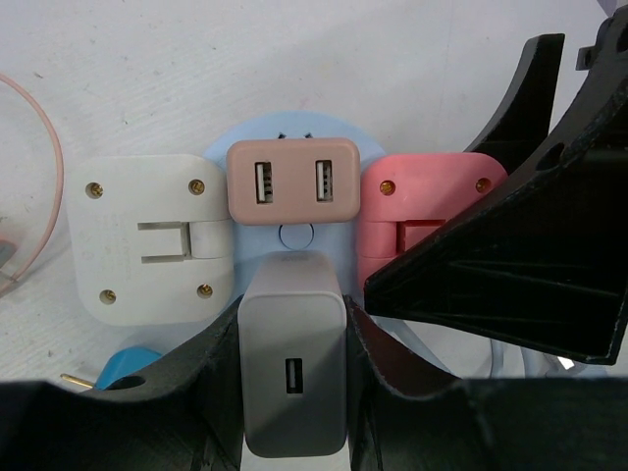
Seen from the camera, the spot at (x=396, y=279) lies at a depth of 13.7 centimetres.
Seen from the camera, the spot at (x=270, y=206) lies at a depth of 11.5 centimetres.
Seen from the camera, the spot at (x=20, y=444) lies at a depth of 3.3 centimetres.
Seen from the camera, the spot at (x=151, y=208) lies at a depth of 13.9 centimetres.
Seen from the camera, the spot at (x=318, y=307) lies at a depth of 11.0 centimetres.
